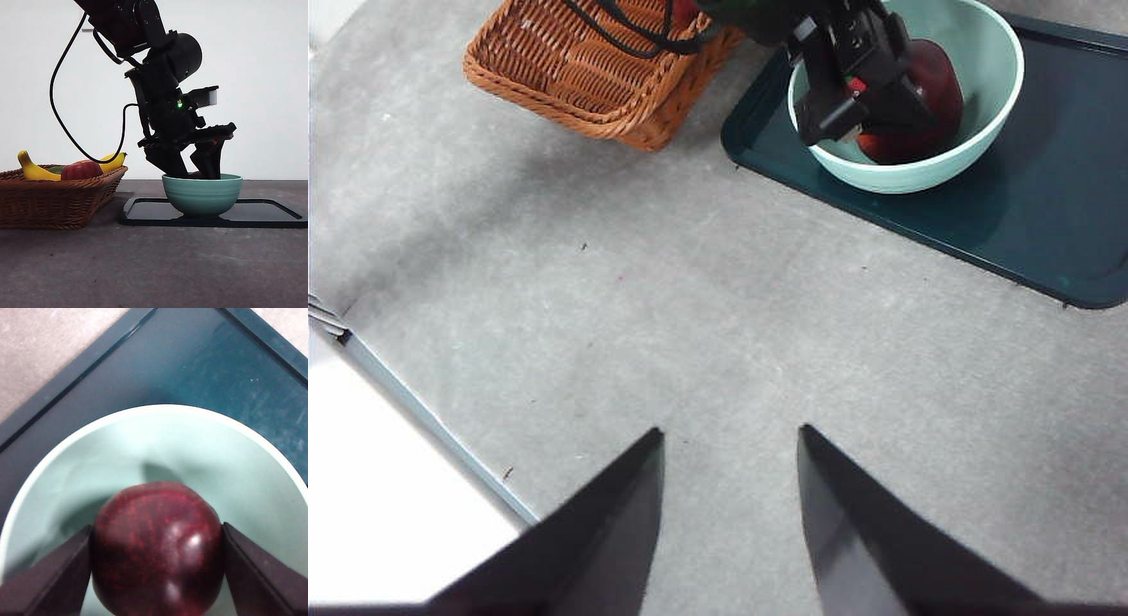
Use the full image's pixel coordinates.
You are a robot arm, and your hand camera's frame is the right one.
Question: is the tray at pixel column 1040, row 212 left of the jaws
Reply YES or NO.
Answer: NO

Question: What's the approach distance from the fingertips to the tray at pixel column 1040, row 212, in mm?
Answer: 205

